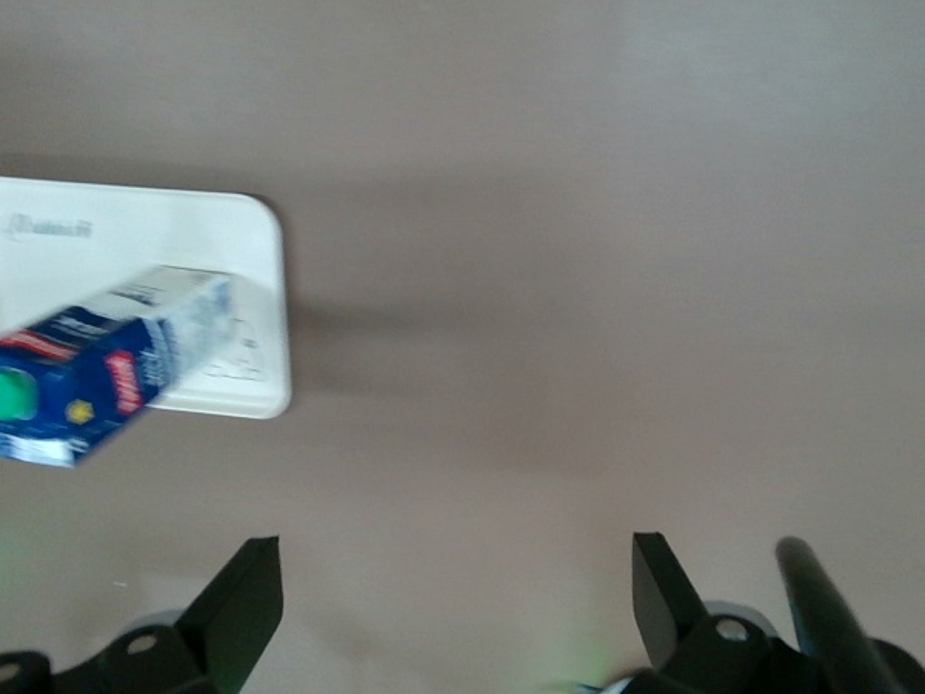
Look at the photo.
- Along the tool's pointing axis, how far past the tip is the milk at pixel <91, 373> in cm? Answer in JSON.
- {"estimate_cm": 23.7}
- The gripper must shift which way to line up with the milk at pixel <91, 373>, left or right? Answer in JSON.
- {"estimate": "left"}
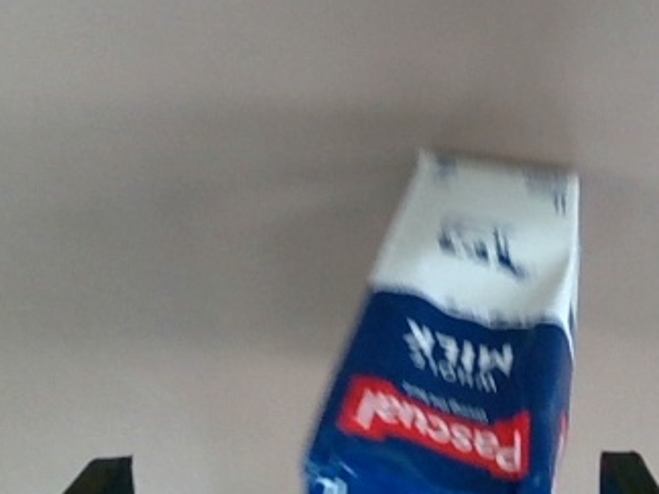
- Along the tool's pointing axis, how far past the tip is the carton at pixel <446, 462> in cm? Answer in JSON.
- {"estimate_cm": 5.9}
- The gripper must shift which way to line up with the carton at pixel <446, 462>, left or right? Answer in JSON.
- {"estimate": "right"}
